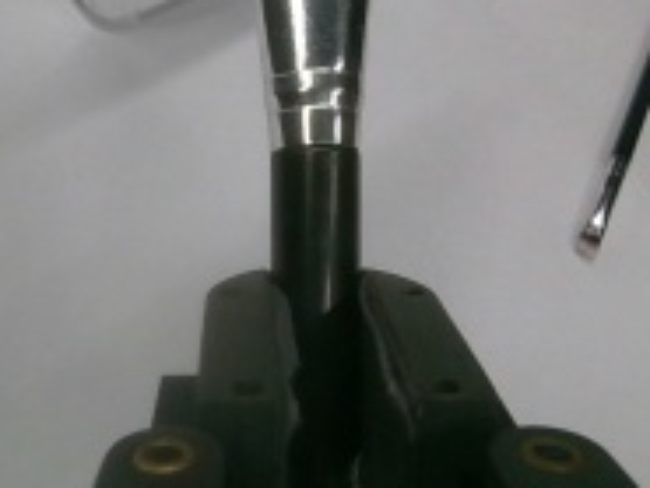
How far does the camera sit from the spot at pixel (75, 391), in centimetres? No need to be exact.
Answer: 16 cm
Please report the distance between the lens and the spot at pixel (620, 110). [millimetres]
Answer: 251 mm
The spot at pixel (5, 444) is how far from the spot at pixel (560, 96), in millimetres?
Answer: 190 mm
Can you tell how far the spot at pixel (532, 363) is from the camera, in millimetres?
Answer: 193 mm
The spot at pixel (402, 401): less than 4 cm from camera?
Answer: No
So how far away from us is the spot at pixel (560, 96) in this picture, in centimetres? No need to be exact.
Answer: 25 cm
